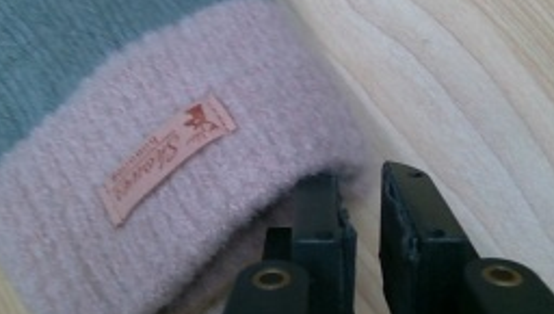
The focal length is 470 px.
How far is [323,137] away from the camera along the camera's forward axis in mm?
99

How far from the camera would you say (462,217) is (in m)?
0.130

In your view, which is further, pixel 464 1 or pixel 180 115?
pixel 464 1

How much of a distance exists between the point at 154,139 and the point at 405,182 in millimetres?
52

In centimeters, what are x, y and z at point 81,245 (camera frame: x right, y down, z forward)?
(-3.9, 1.8, 9.8)

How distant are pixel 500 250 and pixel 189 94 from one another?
0.094m

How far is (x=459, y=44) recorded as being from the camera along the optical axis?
0.459ft

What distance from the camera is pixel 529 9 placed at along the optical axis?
5.55 inches

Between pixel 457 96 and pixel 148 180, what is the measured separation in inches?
3.62

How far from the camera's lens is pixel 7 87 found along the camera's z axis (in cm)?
12.3

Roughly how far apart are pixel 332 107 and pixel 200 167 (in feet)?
0.105

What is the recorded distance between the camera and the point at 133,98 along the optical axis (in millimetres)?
104

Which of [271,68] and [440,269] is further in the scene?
[271,68]

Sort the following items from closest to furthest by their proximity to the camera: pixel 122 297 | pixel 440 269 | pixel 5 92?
pixel 440 269
pixel 122 297
pixel 5 92

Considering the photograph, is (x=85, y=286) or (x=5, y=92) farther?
(x=5, y=92)

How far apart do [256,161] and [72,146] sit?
0.136 feet

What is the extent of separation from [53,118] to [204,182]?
0.041 meters

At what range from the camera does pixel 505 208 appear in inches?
5.10

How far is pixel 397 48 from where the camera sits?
141 millimetres

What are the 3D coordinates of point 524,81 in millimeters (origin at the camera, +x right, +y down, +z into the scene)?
(75, -23, 137)

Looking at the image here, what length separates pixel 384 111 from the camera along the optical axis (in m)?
0.137

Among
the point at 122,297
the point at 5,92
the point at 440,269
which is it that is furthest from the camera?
the point at 5,92

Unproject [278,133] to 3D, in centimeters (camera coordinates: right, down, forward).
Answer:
(0.0, -0.5, 9.7)
